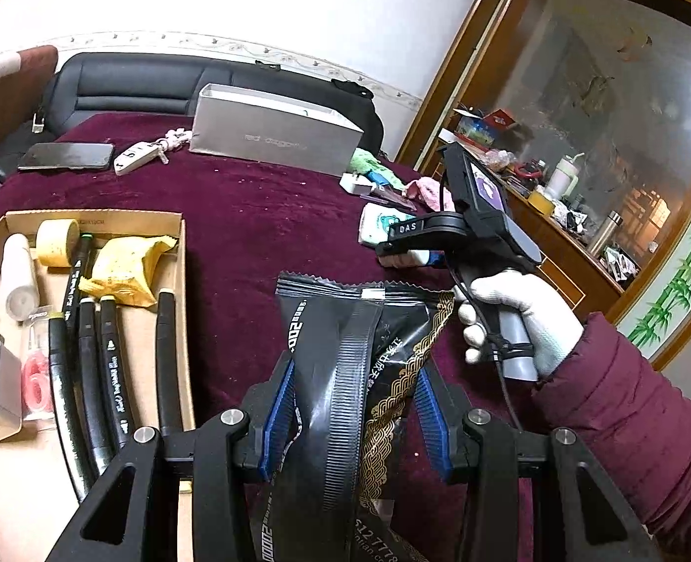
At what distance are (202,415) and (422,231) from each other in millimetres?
220

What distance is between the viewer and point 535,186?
41.41 inches

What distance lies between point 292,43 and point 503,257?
1657 millimetres

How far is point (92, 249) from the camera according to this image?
196 millimetres

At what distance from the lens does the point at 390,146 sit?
189.2 centimetres

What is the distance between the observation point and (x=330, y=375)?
91 millimetres

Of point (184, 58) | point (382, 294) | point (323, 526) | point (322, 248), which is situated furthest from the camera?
point (184, 58)

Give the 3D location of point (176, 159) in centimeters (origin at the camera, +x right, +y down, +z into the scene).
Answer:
(-25.2, -17.9, 37.5)

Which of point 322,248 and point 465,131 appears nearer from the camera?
point 322,248

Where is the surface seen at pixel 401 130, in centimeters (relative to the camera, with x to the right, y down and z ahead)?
(37.1, -101.4, 184.9)

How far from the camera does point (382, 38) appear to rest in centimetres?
134.7

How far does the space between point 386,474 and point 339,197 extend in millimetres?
429

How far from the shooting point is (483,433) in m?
0.067

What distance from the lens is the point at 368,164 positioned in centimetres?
61.1

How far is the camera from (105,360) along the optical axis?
133 millimetres

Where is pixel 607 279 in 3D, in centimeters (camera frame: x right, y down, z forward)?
(86.2, -0.5, 72.4)

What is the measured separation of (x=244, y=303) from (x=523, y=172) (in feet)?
4.108

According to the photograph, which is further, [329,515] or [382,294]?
[382,294]

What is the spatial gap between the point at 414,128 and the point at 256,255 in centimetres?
164.6

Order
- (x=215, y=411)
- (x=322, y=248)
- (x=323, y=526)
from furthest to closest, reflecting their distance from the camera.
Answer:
(x=322, y=248), (x=215, y=411), (x=323, y=526)

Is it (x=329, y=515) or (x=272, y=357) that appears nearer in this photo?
(x=329, y=515)

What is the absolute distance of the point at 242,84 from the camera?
114.3 centimetres

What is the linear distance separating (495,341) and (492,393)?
0.293 ft
